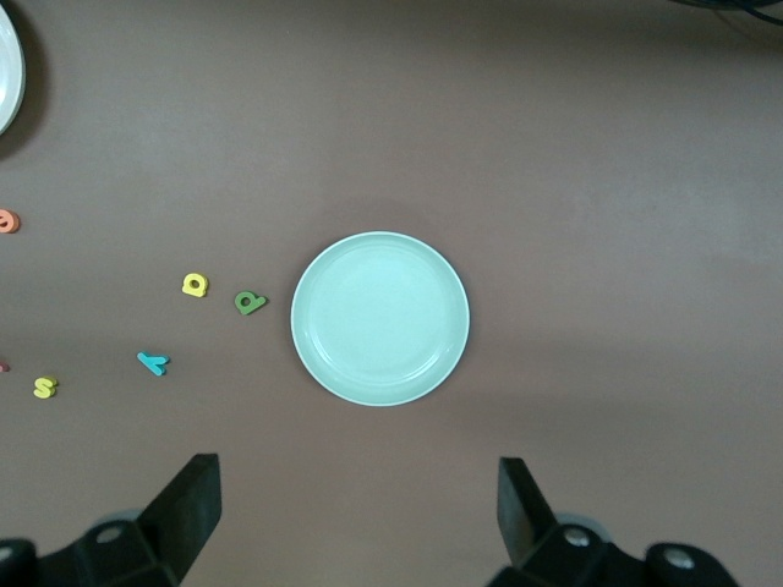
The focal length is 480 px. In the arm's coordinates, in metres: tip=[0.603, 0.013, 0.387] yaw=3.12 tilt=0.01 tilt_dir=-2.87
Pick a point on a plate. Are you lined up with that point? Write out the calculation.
Plate: at (379, 308)
Going straight down, the gripper lands at: (378, 309)
Offset right in the picture ≈ 0.001 m
Offset up in the picture ≈ 0.001 m
Picture right, in the arm's axes = (cos(yaw), sin(yaw)) = (cos(3.12), sin(3.12)) = (-1.000, 0.022)
Picture up, in the arm's axes = (-sin(yaw), cos(yaw)) = (-0.022, -1.000)
Move = offset right · picture right + offset up · picture up = 0.001 · (-1.000, 0.022) + 0.001 · (-0.022, -1.000) = (-0.001, -0.001) m
Target = tip + move = (0.603, 0.013) + (-0.001, -0.001) = (0.602, 0.012) m
Distance to move = √((-0.001)² + (-0.001)²) = 0.001 m
Lined up (within 0.02 m)? 0.001 < 0.02, so yes
